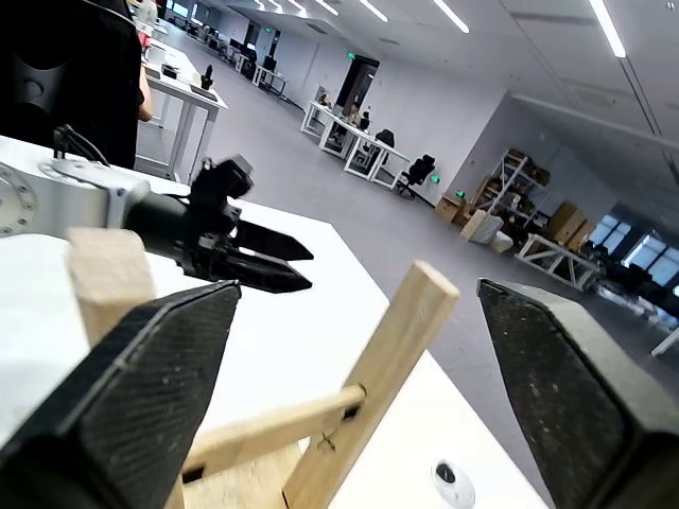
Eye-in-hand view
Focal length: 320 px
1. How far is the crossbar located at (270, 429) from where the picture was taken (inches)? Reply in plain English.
About 6.6 in.
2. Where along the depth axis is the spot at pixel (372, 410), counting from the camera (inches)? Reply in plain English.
Roughly 8.3 in from the viewpoint.
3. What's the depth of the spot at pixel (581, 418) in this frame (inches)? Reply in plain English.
Its depth is about 2.2 in.
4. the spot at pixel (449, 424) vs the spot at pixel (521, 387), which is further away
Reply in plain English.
The spot at pixel (449, 424).
